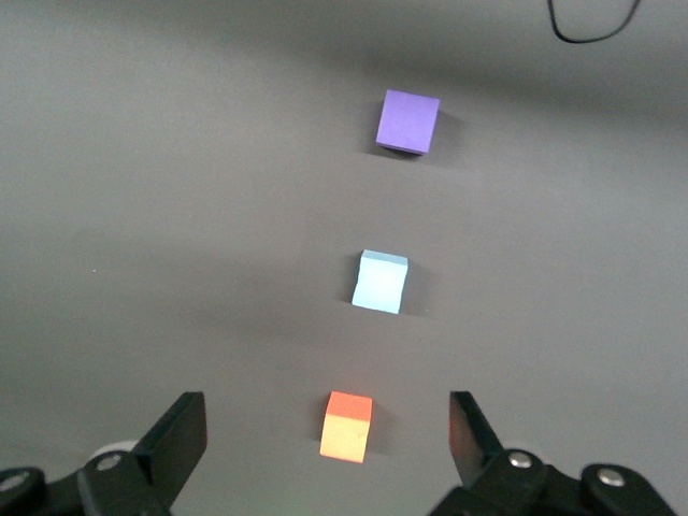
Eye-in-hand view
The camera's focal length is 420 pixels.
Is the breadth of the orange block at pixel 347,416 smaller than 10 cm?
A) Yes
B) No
A) Yes
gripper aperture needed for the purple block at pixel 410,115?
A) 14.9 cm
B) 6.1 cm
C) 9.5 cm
B) 6.1 cm
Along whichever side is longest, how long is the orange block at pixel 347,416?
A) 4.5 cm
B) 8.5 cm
B) 8.5 cm
